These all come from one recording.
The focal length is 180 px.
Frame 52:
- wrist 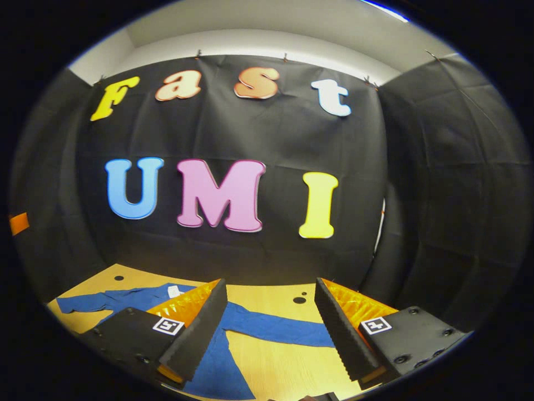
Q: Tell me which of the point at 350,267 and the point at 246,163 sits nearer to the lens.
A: The point at 246,163.
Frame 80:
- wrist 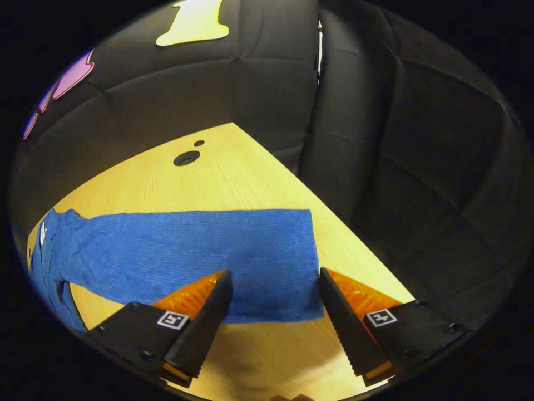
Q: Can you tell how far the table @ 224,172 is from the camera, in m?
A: 0.259 m.
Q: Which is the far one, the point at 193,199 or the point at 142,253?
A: The point at 193,199.
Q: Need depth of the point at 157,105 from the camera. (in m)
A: 0.307 m.
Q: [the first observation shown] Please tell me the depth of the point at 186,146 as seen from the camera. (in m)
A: 0.656 m.
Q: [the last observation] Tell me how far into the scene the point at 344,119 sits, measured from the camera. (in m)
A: 0.457 m.
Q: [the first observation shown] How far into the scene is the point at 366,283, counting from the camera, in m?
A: 0.756 m.
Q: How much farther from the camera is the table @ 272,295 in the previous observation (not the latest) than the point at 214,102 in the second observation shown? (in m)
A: 0.307 m.
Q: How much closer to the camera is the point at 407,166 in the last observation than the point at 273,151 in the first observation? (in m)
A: 0.302 m.
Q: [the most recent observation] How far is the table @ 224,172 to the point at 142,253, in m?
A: 0.171 m.
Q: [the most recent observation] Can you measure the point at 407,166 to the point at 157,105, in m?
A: 0.691 m.
